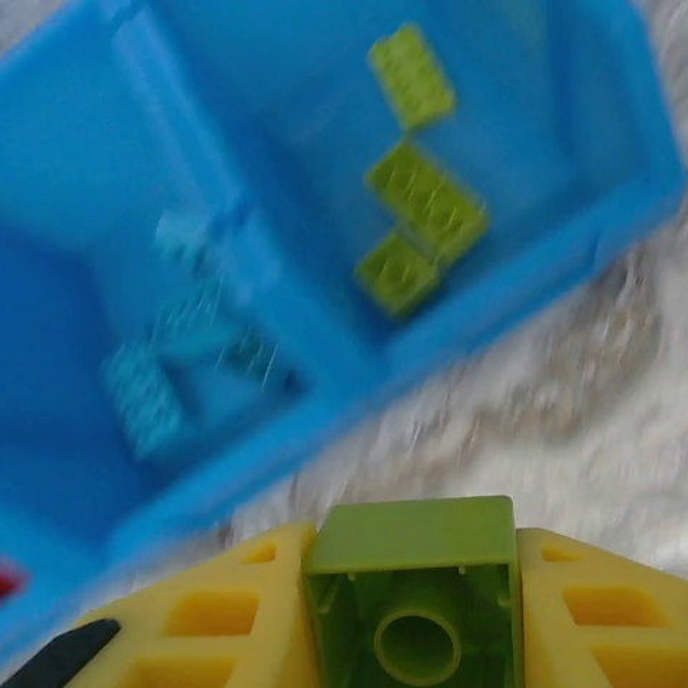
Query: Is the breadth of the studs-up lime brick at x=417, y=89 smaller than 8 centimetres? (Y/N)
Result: Y
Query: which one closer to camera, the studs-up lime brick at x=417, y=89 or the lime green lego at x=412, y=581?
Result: lime green lego
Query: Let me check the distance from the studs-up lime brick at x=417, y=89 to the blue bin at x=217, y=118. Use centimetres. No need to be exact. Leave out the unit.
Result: 13
